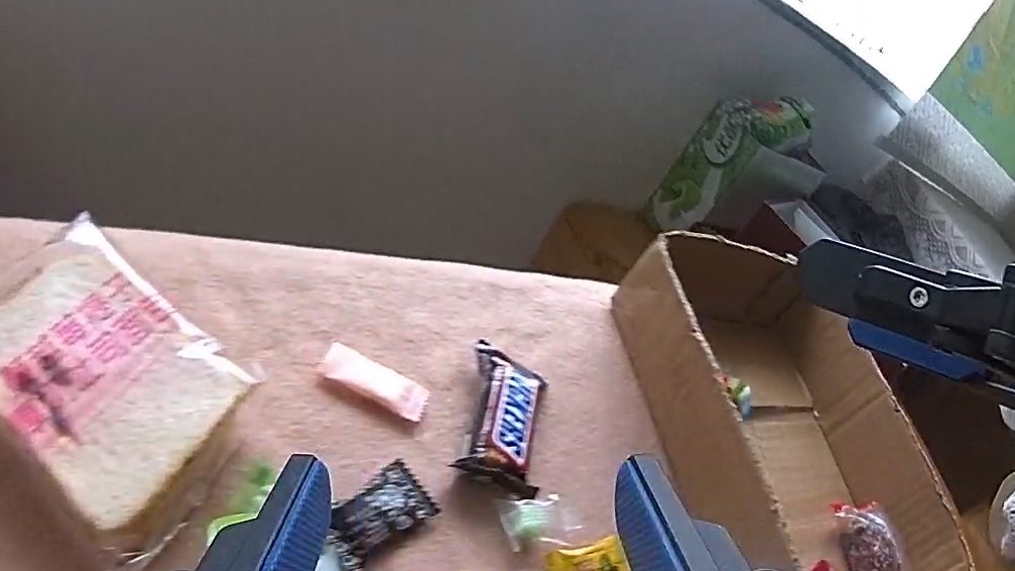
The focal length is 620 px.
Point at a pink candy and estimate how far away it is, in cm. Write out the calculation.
Pixel: (375, 380)
Edge pixels: (321, 359), (425, 406)
Apparent size = √((425 − 321)² + (406 − 359)²) = 114 px
Physical size ≈ 5.1 cm
Depth = focal length × physical size ÷ apparent size = 620 × 5.1 ÷ 114 = 27.7 cm
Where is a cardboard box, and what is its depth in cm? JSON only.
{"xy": [687, 343], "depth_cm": 29.7}
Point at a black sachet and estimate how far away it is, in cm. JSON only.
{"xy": [385, 511], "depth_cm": 22.6}
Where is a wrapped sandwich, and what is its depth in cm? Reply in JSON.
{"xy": [93, 404], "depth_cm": 17.7}
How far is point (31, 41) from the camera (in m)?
0.510
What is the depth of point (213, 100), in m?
0.649
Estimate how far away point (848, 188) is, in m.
1.100
